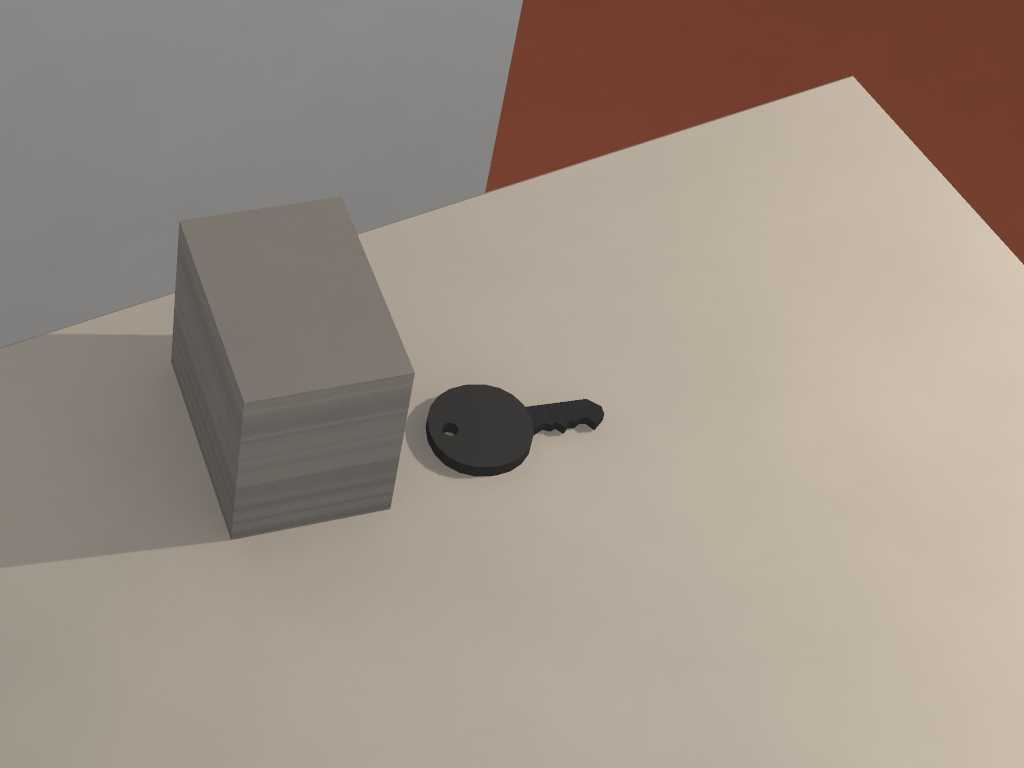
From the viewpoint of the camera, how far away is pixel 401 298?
0.598 m

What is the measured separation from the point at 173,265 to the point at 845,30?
1.277m

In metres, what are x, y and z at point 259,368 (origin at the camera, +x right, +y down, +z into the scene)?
(-0.055, -0.003, 0.510)

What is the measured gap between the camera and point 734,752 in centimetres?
52.4

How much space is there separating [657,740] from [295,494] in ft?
0.325

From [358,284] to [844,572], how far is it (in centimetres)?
13.7

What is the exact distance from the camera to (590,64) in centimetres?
196.5

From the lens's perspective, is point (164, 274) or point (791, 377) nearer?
point (791, 377)

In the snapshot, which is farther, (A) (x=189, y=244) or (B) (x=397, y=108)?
(B) (x=397, y=108)

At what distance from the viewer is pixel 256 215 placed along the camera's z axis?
21.24 inches

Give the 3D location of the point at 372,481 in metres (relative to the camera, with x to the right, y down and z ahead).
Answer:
(-0.032, 0.023, 0.543)

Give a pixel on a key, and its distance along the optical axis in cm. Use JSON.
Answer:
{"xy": [496, 427], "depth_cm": 57.0}

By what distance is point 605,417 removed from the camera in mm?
582

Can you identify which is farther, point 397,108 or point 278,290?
point 397,108

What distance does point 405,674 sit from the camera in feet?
1.722

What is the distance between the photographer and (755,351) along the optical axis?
0.604m

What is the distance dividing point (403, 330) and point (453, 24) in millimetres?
283

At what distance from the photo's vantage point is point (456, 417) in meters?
0.570
